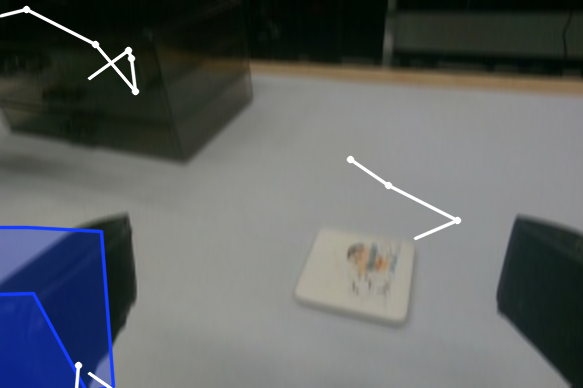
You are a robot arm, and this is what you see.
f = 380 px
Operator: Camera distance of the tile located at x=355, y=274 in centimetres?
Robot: It's 21.1 centimetres away.
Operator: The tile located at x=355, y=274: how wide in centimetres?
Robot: My estimate is 5.9 centimetres.
